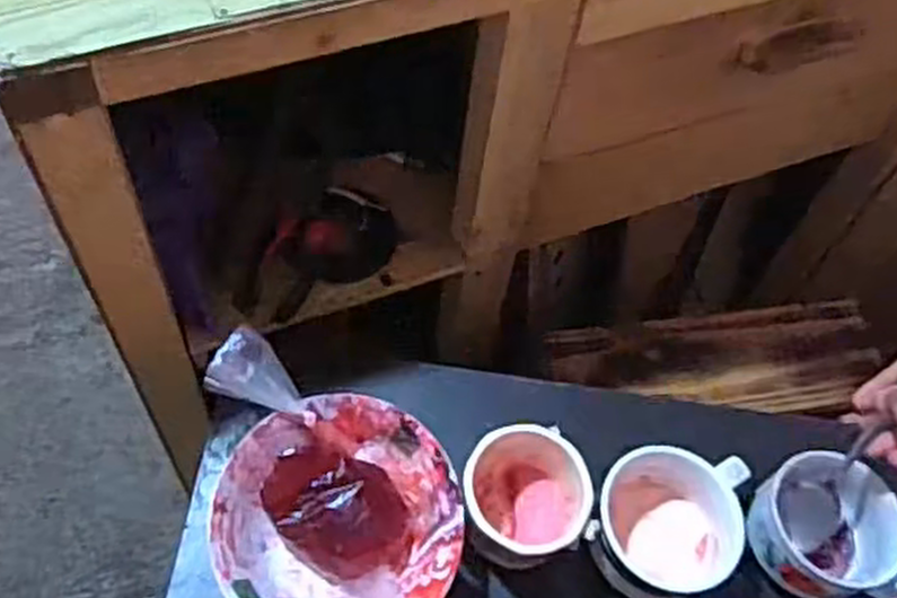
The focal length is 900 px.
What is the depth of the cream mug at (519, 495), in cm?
57.5
